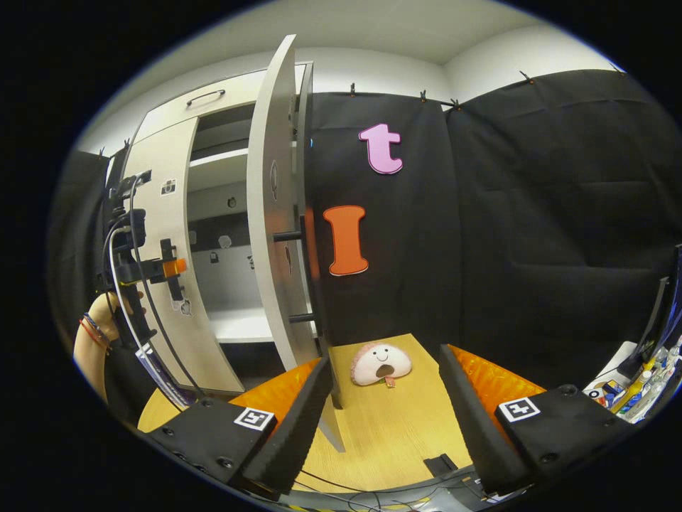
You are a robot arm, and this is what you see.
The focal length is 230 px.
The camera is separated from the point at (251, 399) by 3.4 inches.
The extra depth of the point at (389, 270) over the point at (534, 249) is 15.2 inches.
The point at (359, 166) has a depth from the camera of 41.4 inches.
